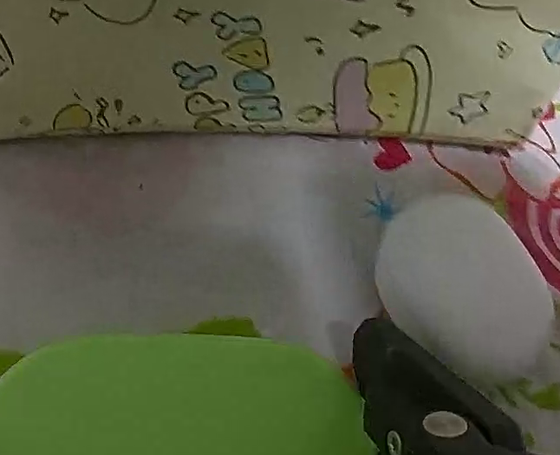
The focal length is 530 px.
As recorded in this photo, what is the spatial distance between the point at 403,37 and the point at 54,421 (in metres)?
0.126

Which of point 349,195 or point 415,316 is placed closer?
point 415,316

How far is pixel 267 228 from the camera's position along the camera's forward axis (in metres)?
0.149

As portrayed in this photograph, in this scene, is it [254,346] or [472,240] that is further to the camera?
[472,240]

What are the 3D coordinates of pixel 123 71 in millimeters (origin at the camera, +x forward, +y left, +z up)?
(133, 40, 42)

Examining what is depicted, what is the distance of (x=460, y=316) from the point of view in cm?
12.5

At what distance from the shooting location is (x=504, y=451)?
0.072 meters

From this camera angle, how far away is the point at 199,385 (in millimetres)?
106

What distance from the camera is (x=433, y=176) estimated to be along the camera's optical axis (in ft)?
0.569

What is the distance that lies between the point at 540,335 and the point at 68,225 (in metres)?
0.131

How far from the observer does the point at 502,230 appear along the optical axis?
0.470 ft

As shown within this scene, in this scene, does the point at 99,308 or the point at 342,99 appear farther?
the point at 342,99

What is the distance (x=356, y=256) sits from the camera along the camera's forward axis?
149 mm

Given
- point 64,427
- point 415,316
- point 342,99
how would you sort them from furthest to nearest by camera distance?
point 342,99
point 415,316
point 64,427

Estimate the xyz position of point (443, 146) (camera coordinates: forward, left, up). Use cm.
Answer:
(18.3, -5.9, 3.0)

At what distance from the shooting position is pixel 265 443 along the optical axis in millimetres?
102

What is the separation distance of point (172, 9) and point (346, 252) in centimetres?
7.9

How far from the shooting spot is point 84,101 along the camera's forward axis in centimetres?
14.0

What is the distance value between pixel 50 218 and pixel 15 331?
0.114ft

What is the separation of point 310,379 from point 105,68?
94 mm

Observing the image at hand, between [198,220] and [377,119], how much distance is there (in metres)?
0.064

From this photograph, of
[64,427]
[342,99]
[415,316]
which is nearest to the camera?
[64,427]

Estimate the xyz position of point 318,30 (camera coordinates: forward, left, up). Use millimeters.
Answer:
(130, -11, 50)
